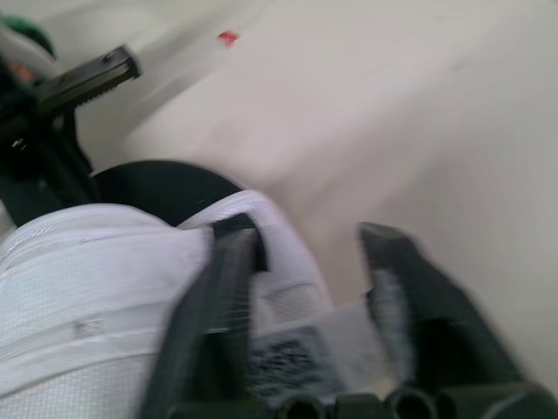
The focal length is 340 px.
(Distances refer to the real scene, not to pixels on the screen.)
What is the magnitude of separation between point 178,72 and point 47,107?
9.0 centimetres

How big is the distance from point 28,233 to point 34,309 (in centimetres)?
2.7

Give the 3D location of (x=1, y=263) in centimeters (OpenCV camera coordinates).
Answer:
(-8.2, 1.6, 9.9)

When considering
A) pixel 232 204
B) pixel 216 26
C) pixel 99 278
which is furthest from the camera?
pixel 216 26

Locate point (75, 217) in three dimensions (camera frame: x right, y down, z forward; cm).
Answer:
(-6.4, 0.2, 10.6)

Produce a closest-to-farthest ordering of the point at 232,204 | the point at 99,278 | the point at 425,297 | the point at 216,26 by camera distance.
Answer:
the point at 425,297
the point at 99,278
the point at 232,204
the point at 216,26

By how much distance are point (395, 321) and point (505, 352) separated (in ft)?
0.068

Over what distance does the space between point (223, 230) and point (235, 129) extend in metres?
0.071

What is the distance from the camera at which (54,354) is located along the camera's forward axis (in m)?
0.079

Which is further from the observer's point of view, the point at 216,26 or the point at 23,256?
the point at 216,26

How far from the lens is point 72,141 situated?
156 millimetres

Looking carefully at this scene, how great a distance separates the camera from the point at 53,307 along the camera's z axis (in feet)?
0.286

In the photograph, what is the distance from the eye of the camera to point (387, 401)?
62 mm

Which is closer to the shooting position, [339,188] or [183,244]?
[183,244]

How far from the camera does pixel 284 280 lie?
0.112m

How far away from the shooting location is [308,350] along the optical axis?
86mm

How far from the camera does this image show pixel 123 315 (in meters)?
0.086

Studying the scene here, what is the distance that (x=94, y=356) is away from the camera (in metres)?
0.078

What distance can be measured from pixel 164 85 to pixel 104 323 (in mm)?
160

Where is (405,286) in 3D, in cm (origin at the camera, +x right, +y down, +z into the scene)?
(2.7, 1.6, 7.0)

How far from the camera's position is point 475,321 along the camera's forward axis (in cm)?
6.5

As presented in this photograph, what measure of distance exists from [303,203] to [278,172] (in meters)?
0.022
